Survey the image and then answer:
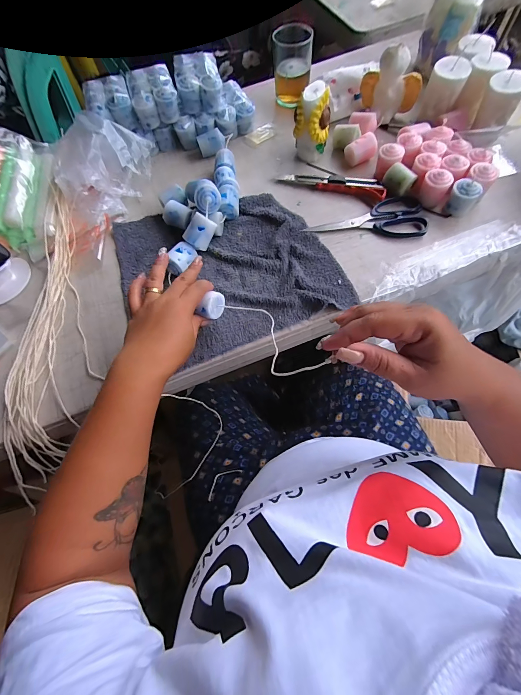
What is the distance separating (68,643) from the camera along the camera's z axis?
19.6 centimetres

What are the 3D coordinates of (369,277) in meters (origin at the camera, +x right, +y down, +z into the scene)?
(0.155, -0.100, 0.424)

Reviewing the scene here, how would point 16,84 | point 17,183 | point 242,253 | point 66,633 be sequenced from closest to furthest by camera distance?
point 66,633
point 242,253
point 17,183
point 16,84

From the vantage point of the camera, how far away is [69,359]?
1.349 ft

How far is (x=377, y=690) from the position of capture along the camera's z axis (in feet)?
0.376

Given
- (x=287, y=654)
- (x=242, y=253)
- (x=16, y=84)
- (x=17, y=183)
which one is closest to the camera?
(x=287, y=654)

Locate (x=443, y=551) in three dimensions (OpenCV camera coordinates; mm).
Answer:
(108, 120, 177)

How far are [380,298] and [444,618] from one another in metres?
0.352

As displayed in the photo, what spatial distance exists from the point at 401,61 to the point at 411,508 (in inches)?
25.61

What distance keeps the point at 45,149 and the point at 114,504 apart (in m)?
0.679

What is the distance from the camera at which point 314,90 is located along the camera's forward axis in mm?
463

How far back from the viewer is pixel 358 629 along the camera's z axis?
13.4 centimetres

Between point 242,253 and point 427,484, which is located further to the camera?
point 242,253

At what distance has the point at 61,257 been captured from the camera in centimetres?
47.2

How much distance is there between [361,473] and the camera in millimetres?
251

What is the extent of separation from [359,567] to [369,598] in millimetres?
24

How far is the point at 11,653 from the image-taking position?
20.0 centimetres

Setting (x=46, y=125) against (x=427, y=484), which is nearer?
(x=427, y=484)

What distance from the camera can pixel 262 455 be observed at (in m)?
0.458

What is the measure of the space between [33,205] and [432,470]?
67.2cm

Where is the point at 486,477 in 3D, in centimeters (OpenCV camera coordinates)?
(16.1, 9.2, 21.2)

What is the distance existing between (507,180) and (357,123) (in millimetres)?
263

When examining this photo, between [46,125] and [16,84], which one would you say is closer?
[16,84]
